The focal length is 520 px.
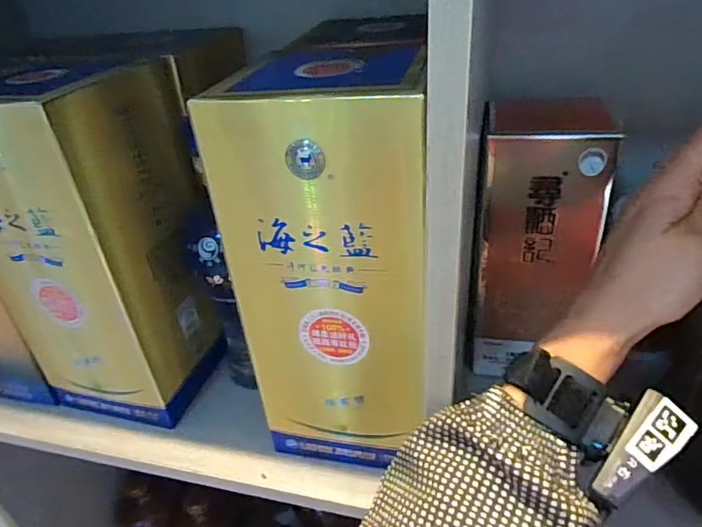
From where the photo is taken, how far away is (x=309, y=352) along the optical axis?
0.367 metres

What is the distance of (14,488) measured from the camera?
0.690m

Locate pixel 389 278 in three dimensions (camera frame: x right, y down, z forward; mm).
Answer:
(23, 9, 320)

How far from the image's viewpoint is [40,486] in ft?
2.381

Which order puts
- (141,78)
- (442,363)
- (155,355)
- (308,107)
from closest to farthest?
1. (308,107)
2. (442,363)
3. (141,78)
4. (155,355)

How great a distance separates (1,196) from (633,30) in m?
0.525

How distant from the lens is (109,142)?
37.0 centimetres

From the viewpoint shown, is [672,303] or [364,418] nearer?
[672,303]

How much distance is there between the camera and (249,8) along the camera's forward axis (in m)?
0.497

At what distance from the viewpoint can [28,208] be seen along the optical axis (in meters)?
0.364

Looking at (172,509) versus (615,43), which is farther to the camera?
(172,509)

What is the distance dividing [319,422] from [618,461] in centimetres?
21.4

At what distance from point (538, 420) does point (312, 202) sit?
171mm

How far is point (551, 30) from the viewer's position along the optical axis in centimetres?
45.8

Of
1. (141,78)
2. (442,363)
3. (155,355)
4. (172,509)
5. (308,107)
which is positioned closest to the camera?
(308,107)

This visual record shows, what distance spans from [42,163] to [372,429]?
11.99 inches

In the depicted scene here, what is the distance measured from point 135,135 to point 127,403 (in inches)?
9.85

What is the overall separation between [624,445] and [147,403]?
0.375 m

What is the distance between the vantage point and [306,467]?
17.21 inches

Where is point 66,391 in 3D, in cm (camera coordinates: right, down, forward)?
(-27.2, 12.2, 48.7)

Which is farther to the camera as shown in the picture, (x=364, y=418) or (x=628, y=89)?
(x=628, y=89)

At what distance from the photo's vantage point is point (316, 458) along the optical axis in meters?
0.442

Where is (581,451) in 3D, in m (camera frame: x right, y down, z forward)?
(0.128, 0.105, 0.295)
